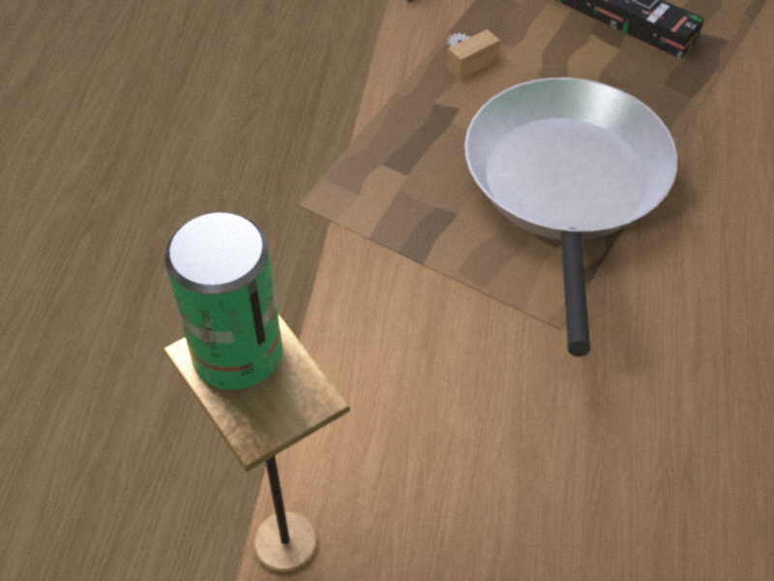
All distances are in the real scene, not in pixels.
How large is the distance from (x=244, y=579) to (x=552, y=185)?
0.571 metres

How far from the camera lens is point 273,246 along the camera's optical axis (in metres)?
2.403

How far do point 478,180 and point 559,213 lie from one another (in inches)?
4.06

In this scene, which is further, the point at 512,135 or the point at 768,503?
the point at 512,135

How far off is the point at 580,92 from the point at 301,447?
560 millimetres

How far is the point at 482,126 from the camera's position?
1286 millimetres

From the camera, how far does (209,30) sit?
9.289 feet

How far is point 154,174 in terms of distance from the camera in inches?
99.62

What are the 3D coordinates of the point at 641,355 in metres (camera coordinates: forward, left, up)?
(1.134, -0.264, -0.068)

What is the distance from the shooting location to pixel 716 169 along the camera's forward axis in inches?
50.78

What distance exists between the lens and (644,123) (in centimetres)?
128.8

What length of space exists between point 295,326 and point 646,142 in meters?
1.133

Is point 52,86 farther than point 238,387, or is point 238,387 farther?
point 52,86

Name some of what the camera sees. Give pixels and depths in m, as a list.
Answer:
- pan [571,169]: 1.282 m
- can [225,299]: 0.684 m

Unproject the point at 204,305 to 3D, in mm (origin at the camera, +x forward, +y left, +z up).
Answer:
(689, 115, -9)

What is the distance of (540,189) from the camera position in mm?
1264

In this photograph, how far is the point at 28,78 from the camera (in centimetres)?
272.4

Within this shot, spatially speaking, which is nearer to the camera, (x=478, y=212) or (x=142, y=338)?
(x=478, y=212)
